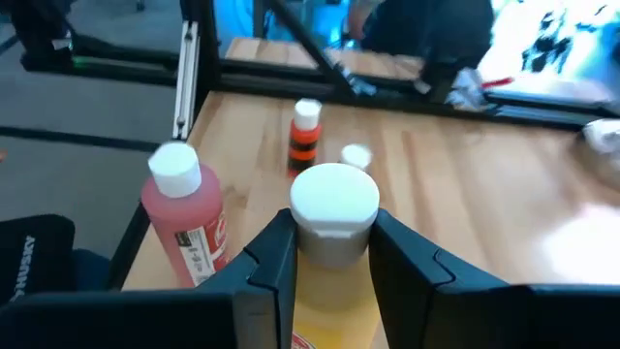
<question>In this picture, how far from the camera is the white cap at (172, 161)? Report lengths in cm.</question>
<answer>18.3</answer>
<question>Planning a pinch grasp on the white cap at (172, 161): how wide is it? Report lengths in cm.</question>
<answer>2.5</answer>
